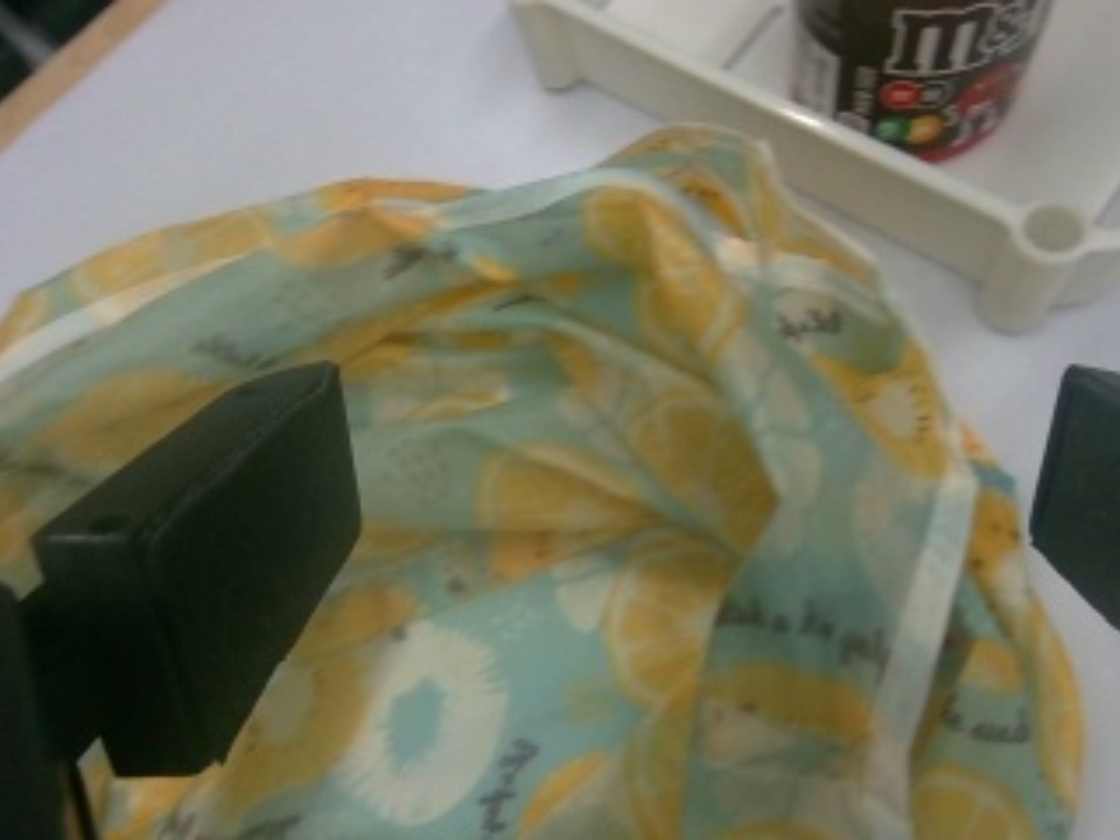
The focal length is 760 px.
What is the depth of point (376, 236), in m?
0.181
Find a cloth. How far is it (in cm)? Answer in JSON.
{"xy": [638, 526], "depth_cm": 18.4}
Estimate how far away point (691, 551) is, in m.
0.184
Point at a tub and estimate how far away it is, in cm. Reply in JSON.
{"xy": [925, 71], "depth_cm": 18.3}
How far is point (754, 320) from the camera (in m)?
0.136
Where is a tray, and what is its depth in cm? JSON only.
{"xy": [953, 194], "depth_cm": 17.2}
